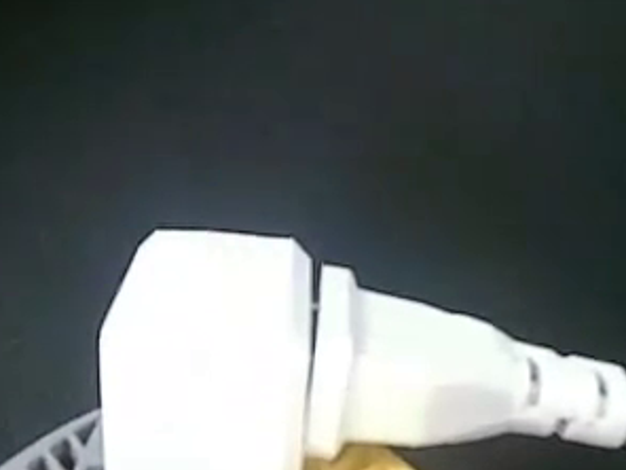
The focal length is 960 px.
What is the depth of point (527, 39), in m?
0.193
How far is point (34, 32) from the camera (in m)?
0.216
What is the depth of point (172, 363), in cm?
9.4
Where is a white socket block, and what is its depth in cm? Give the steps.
Pixel: (206, 335)
Endpoints: (104, 462), (301, 462)
Size in pixels = 301 − 104 = 197 px
Actual size ≈ 2.0 cm
Distance = focal length × actual size / size in pixels = 960 × 2.0 / 197 = 9.7 cm
